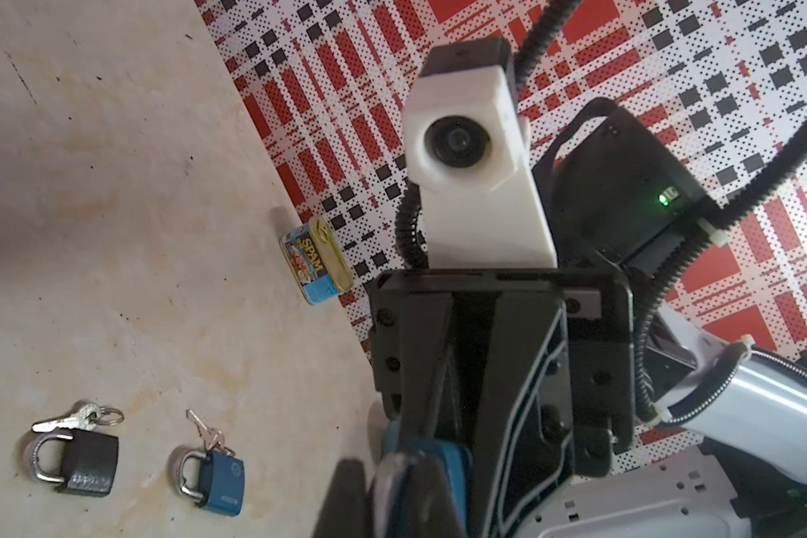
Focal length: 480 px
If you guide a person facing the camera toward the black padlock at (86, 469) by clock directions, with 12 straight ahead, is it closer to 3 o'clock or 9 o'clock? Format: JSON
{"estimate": "3 o'clock"}

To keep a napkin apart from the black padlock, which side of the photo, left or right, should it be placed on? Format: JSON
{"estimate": "right"}

